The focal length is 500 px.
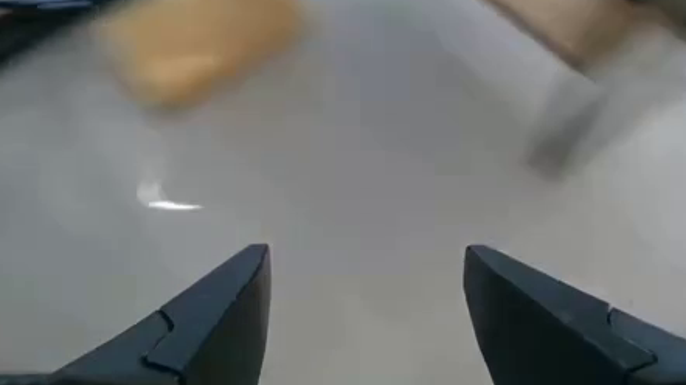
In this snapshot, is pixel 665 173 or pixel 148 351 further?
pixel 665 173

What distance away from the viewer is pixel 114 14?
554mm

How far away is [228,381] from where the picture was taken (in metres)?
0.074

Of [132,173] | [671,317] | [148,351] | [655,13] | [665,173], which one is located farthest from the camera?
[132,173]

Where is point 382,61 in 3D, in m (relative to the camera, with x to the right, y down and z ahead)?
(0.041, -0.137, 0.529)

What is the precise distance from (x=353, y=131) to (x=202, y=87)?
0.570 feet

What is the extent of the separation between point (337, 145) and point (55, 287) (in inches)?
11.47

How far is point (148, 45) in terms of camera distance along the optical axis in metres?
0.536

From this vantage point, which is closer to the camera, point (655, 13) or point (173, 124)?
point (655, 13)

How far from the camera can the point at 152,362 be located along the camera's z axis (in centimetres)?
5.9

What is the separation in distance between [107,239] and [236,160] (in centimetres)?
14.1

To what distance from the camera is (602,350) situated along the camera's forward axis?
0.065 m

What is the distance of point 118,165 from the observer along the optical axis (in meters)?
0.506

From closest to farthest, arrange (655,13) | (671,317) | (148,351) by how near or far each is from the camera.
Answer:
(148,351), (655,13), (671,317)

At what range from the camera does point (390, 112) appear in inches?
19.72

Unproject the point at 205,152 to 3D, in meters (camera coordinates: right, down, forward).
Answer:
(-0.137, -0.040, 0.502)

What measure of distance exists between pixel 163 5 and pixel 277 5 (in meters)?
0.128

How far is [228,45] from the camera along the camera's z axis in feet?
1.784

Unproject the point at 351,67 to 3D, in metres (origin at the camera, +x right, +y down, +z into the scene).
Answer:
(0.009, -0.131, 0.530)

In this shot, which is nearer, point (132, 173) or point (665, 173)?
point (665, 173)

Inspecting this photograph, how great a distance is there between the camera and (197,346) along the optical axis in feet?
0.206

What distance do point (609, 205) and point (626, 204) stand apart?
14 mm

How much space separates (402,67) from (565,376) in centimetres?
47.8
